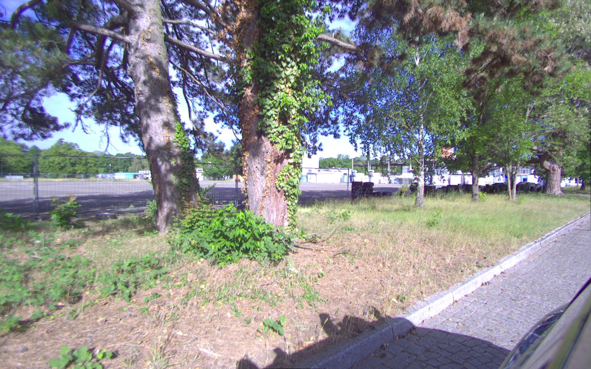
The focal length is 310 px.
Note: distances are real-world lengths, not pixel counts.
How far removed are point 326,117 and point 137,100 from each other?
8974 millimetres

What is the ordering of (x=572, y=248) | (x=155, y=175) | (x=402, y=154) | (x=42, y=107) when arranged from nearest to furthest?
(x=155, y=175) → (x=572, y=248) → (x=42, y=107) → (x=402, y=154)

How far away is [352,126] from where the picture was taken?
43.5 ft

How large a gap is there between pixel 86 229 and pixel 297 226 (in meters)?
4.54

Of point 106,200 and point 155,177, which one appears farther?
point 106,200

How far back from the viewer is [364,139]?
1244 centimetres

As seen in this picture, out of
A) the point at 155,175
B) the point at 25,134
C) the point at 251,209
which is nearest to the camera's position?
the point at 251,209

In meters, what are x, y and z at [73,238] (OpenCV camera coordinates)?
(-4.18, 1.05, 5.86)

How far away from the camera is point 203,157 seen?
39.8ft

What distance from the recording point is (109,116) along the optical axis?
36.8 feet

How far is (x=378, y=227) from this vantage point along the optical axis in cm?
743

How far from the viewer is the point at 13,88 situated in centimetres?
904

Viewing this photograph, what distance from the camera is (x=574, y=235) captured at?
350 inches

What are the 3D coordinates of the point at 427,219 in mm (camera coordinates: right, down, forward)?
(3463, 944, 7791)

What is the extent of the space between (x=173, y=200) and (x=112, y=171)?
650cm

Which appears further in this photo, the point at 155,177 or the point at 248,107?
the point at 155,177

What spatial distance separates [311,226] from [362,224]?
1588 mm

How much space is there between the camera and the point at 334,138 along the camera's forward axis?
12.8 meters

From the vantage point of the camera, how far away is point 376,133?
43.2ft

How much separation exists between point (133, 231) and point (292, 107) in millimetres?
4347

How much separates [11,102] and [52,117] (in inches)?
99.5

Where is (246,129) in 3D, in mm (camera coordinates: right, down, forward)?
(-709, -778, 4822)

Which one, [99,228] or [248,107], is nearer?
[248,107]
